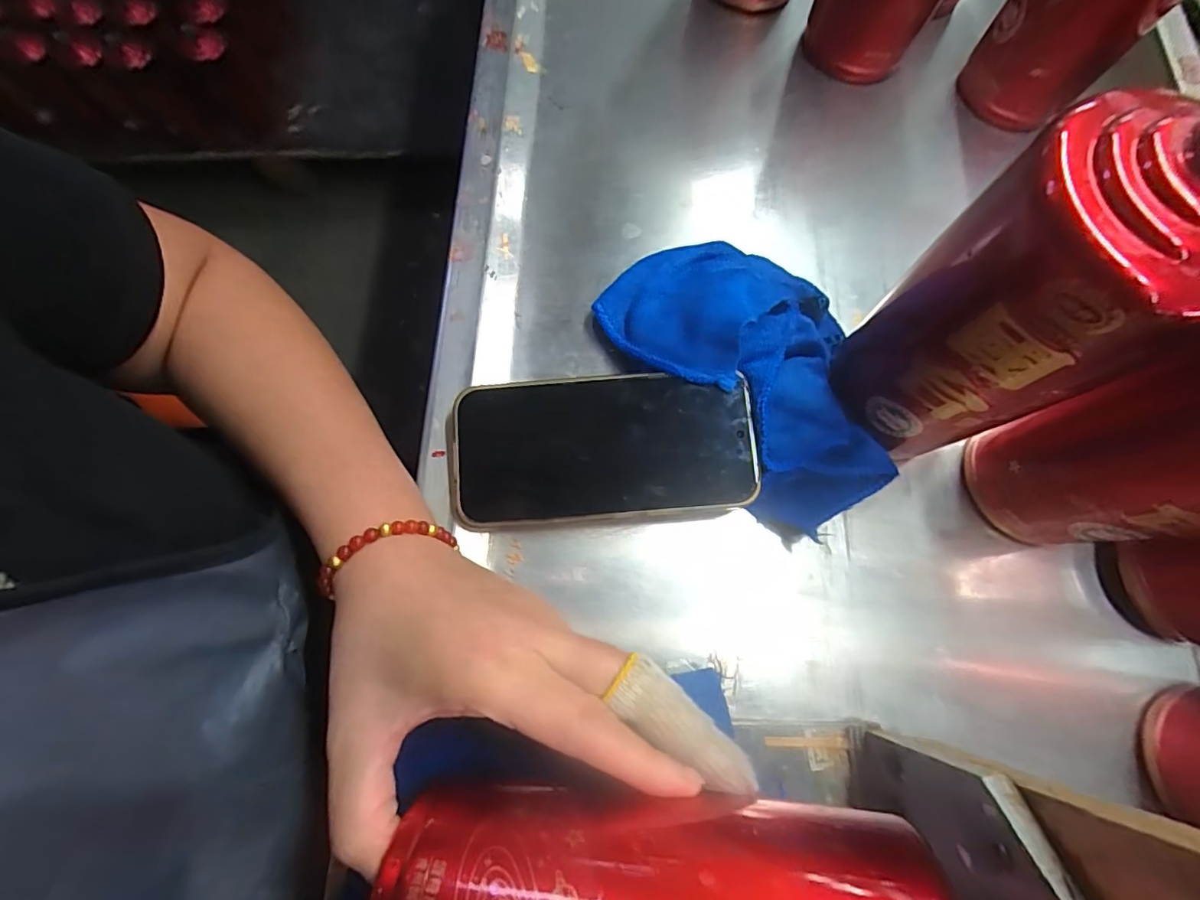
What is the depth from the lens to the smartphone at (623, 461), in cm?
28.6
